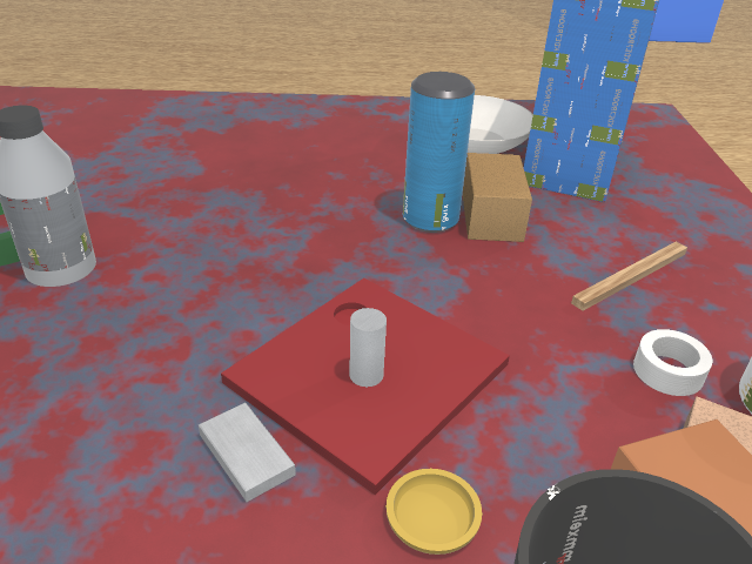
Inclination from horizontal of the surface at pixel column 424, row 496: 0°
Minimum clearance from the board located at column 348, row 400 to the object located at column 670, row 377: 9.1 cm
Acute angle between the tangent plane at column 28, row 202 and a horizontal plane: 90°
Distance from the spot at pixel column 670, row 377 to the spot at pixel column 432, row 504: 19.3 cm
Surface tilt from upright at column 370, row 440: 90°
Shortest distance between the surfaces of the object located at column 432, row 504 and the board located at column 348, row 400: 0.7 cm
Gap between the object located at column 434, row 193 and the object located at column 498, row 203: 0.6 cm
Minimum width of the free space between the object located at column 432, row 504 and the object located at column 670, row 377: 16.5 cm
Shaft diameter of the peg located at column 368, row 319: 2.3 cm
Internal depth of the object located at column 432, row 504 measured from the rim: 0.6 cm
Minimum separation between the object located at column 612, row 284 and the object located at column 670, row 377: 5.7 cm
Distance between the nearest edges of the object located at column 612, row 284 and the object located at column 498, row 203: 8.4 cm
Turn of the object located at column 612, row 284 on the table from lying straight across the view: 37°
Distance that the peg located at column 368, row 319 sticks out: 4.9 cm
